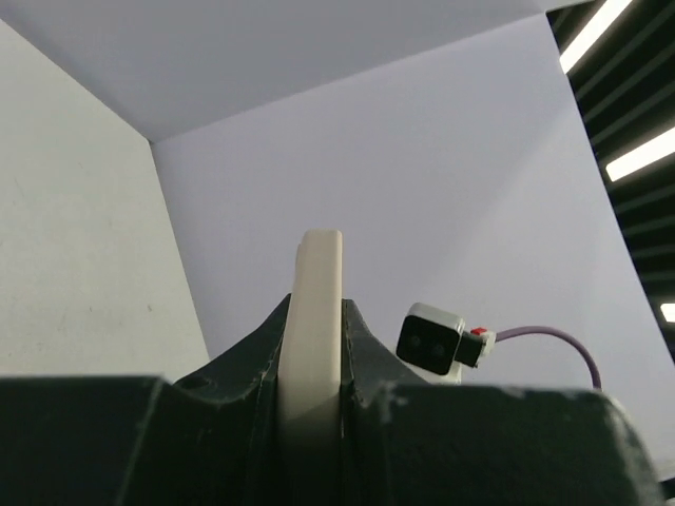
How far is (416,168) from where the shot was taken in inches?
35.98

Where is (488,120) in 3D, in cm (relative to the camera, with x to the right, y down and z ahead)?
(34.6, -30.9, 93.0)

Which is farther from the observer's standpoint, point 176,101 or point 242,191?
point 242,191

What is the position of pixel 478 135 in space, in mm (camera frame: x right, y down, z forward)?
(320, -274, 926)

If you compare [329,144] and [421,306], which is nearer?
[421,306]

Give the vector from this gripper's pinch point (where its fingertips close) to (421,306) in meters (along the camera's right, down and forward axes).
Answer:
(0.070, 0.019, 0.164)

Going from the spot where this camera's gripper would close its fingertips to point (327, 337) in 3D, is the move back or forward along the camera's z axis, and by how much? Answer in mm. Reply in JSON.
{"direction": "back", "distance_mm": 57}

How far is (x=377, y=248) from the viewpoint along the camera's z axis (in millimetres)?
892

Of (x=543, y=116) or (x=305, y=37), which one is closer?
(x=305, y=37)

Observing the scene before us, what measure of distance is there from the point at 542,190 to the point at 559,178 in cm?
4.9

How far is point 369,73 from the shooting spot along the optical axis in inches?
36.94

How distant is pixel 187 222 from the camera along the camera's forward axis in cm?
89.4

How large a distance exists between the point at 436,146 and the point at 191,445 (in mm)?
947

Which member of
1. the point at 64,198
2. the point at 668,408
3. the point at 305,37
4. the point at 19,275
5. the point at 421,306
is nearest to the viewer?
the point at 421,306

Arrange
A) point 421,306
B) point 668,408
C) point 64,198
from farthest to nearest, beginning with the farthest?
point 668,408 → point 64,198 → point 421,306

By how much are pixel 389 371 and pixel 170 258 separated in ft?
2.562

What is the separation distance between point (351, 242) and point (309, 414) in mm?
816

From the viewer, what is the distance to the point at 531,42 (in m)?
0.950

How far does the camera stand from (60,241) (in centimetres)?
48.7

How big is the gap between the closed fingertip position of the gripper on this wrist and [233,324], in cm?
75.2

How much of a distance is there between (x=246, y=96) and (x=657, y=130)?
229.7 cm

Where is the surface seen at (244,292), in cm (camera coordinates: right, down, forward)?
(-19.1, 7.3, 87.2)

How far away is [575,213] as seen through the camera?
917mm

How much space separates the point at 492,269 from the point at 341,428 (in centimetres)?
88.6

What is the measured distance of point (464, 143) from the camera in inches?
36.34

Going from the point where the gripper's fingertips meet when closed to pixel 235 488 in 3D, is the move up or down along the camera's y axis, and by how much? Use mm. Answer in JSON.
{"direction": "down", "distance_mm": 17}

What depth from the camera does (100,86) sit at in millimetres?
706
